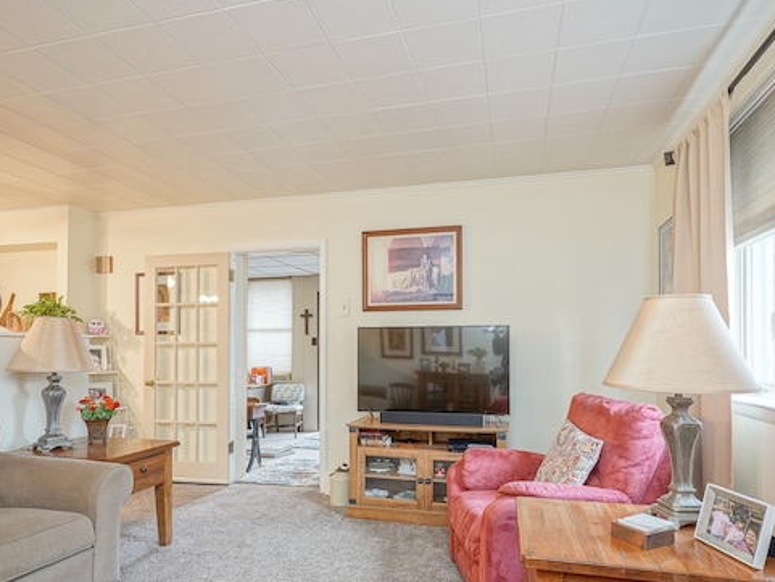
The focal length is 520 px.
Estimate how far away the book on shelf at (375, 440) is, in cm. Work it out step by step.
Edge pixels: (358, 437), (392, 440)
Real size ≈ 25.0 cm
Size in pixels = √((392 - 358)² + (440 - 437)²) = 34 px
Distance from the camera = focal length · real size / size in pixels = 520 · 25.0 / 34 = 382.4 cm
